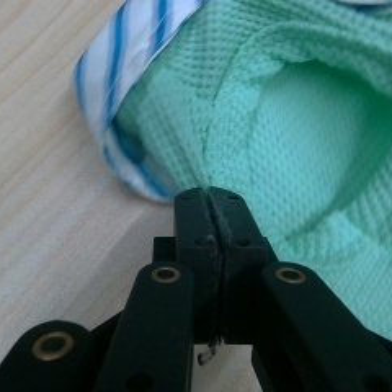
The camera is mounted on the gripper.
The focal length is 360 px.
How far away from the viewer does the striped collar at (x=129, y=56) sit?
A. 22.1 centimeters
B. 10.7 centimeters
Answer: B. 10.7 centimeters
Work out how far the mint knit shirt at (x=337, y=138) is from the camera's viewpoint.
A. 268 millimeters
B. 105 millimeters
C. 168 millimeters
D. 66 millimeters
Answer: B. 105 millimeters
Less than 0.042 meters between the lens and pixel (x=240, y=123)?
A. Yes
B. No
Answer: B. No
